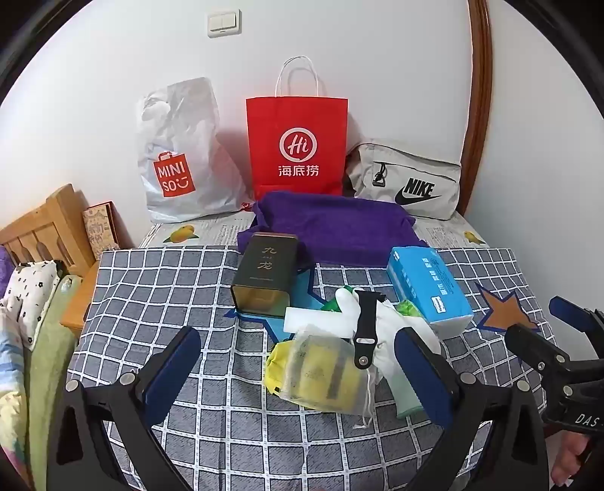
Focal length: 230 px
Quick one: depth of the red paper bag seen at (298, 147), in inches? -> It's about 19.3 inches away.
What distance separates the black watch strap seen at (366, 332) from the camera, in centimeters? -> 24.8 centimeters.
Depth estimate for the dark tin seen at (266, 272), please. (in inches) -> Around 12.0 inches.
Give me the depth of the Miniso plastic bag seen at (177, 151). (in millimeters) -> That's 384 millimeters.
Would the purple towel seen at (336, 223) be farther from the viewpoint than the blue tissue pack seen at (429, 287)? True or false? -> true
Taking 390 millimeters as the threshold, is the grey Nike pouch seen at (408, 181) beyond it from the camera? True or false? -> true
